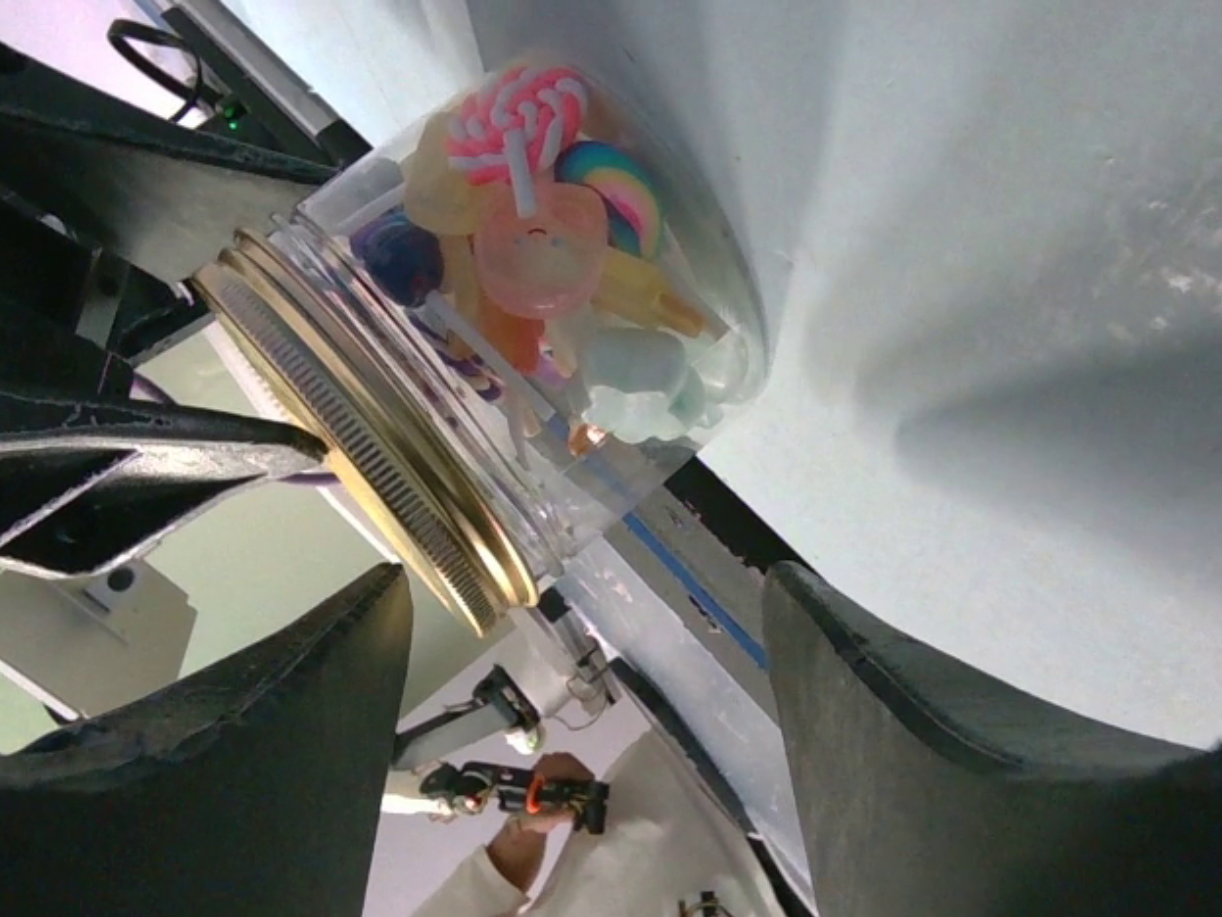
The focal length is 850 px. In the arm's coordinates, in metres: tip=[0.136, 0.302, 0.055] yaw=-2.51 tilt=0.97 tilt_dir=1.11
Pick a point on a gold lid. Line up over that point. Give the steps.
Gold lid: at (284, 304)
Spot straight below the gripper: (787, 415)
Offset right in the picture ≈ -0.050 m
Offset up in the picture ≈ 0.040 m
Picture right, in the arm's axes = (cos(yaw), sin(yaw)) = (cos(-2.51), sin(-2.51)) = (-0.807, -0.590)
Picture up, in the arm's axes = (-sin(yaw), cos(yaw)) = (0.590, -0.807)
Move = offset right × picture right + offset up × picture up = -0.050 × (-0.807, -0.590) + 0.040 × (0.590, -0.807) = (0.064, -0.003) m
Goal = tip + move = (0.136, 0.302) + (0.064, -0.003) = (0.200, 0.299) m
Length of the move = √(0.064² + (-0.003)²) = 0.064 m
Lined up to begin with (within 0.02 m)? 0.064 ≥ 0.02, so no
